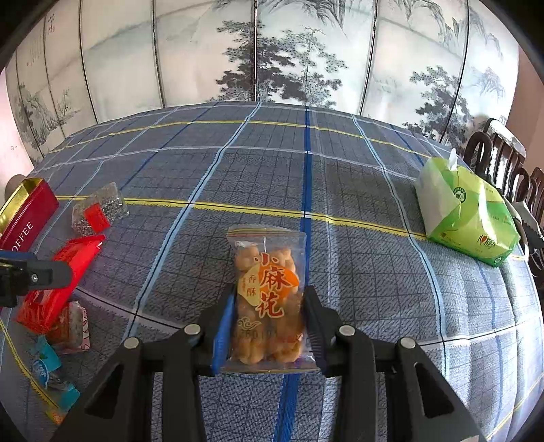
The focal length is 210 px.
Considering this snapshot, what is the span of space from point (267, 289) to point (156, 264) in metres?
0.09

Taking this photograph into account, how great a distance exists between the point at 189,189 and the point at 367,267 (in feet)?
0.57

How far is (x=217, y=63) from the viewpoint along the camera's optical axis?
646mm

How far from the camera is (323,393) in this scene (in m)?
0.09

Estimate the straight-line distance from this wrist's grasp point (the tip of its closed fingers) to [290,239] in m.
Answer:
0.04

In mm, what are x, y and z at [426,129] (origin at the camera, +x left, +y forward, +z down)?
(-814, 732, -545)

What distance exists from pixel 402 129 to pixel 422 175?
0.30 meters

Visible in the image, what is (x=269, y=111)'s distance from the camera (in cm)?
36.0

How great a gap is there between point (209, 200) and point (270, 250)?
9.0 centimetres

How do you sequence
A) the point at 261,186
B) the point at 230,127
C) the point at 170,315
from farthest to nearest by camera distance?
the point at 230,127 > the point at 261,186 > the point at 170,315

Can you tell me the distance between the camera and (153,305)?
118 millimetres

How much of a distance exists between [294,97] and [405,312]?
3.022ft

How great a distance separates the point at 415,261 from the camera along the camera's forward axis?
143 mm

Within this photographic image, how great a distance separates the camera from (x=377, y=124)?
1.216ft

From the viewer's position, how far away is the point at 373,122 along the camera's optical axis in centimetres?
37.2

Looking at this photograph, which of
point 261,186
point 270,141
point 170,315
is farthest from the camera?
point 270,141

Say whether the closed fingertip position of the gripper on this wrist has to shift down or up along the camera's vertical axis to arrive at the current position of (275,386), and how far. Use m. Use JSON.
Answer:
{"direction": "down", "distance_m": 0.045}

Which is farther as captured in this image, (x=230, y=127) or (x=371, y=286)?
(x=230, y=127)

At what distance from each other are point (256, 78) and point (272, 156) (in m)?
0.73

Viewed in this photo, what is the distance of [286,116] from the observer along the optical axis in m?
0.35

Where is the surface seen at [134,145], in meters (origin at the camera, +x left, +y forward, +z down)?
(0.228, 0.280, -0.155)

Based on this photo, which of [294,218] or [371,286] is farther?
[294,218]

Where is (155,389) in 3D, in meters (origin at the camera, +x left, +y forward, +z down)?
(0.066, 0.084, 0.090)

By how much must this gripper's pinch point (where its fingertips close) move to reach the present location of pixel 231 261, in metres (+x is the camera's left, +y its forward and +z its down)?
(0.027, 0.014, -0.018)

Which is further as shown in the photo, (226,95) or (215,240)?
(226,95)

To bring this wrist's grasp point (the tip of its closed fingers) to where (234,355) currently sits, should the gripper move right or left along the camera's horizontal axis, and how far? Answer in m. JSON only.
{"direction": "left", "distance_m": 0.018}

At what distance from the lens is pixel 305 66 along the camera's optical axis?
25.39 inches
